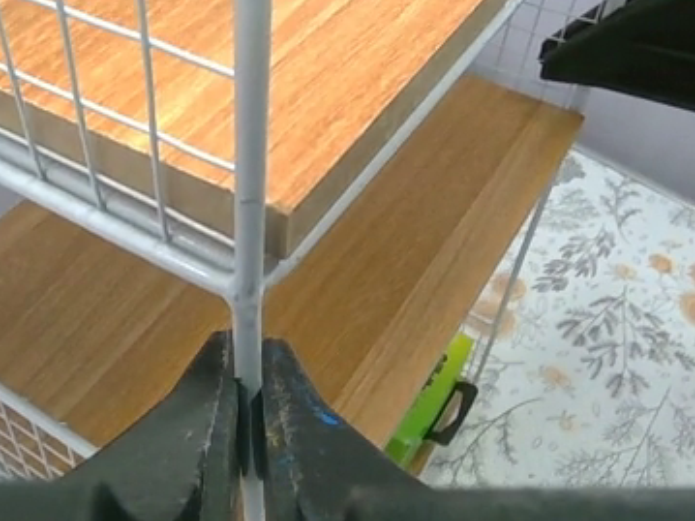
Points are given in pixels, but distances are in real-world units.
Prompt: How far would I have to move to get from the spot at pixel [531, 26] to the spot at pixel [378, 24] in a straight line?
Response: 33.0 cm

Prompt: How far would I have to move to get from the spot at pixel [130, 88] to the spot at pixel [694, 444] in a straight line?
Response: 55.5 cm

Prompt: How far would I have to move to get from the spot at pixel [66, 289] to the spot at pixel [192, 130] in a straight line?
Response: 20.4 cm

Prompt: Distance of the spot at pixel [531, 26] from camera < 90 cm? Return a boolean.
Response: true

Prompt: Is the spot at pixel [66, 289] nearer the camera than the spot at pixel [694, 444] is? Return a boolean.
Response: true

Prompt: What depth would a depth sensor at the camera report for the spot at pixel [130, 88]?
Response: 11.9 cm

